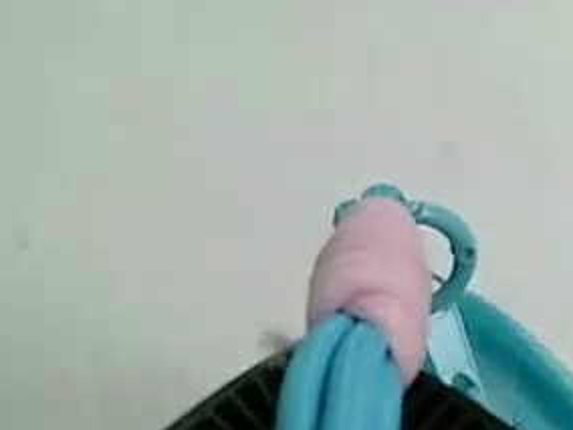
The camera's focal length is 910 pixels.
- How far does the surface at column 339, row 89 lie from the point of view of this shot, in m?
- 0.463 m
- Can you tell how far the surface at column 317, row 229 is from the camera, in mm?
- 420 mm
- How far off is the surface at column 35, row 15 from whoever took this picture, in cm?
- 52.7 cm
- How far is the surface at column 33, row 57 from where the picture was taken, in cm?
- 50.9 cm
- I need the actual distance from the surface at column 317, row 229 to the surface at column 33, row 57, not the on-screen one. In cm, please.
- 19.4 cm
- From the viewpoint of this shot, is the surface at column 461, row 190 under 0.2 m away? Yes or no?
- no
